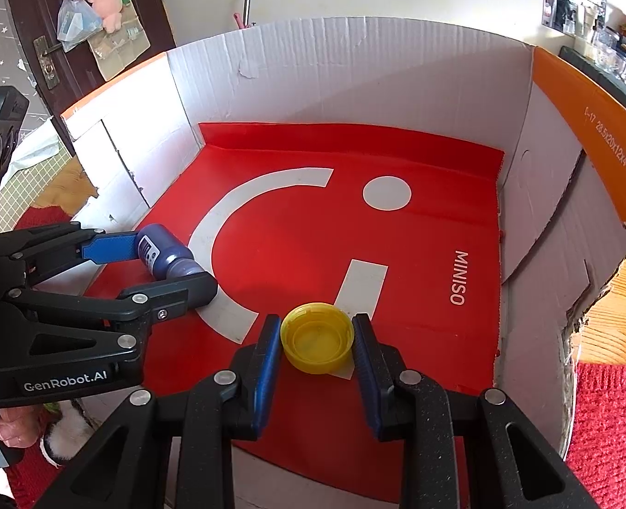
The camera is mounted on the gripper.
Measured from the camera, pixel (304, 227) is 0.18 metres away.
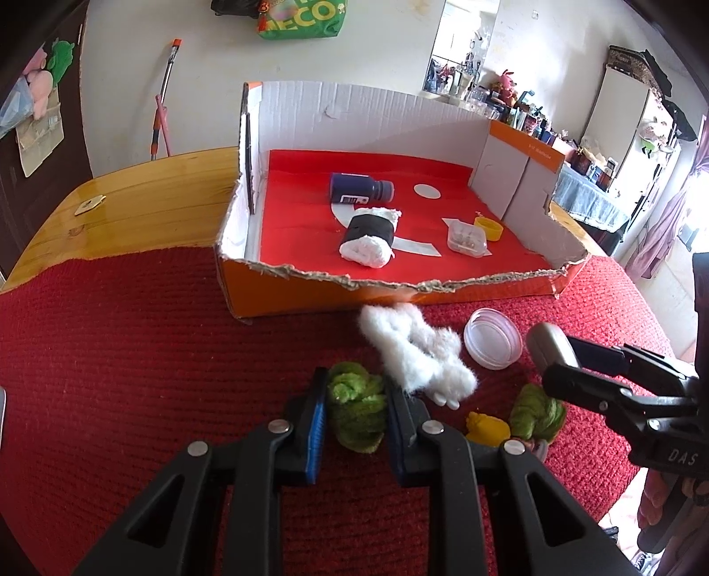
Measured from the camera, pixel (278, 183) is 0.25 metres away.
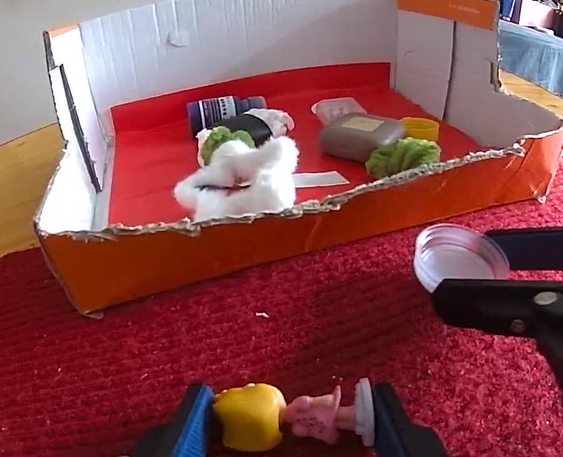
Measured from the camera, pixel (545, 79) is 0.84 metres away.
